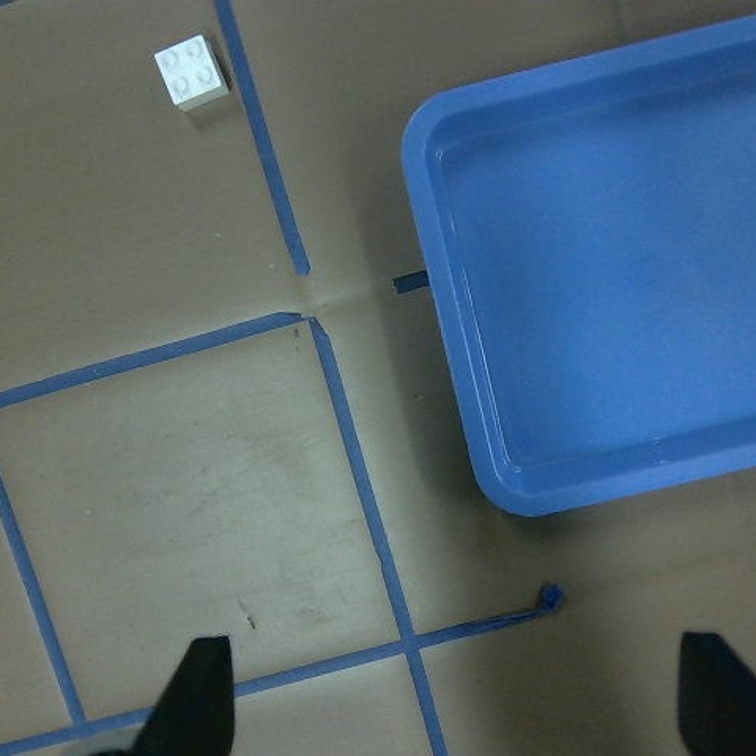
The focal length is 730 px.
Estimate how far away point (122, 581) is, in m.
0.501
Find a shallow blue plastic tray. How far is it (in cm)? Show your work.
Location: (659, 221)
Edge pixels: (642, 44), (742, 467)
Apparent size = √((742 - 642)² + (467 - 44)²) = 435 px
Real size ≈ 26.4 cm
Distance from the camera = focal length × real size / apparent size = 730 × 26.4 / 435 = 44.3 cm
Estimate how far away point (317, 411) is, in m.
0.486
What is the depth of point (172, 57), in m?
0.439
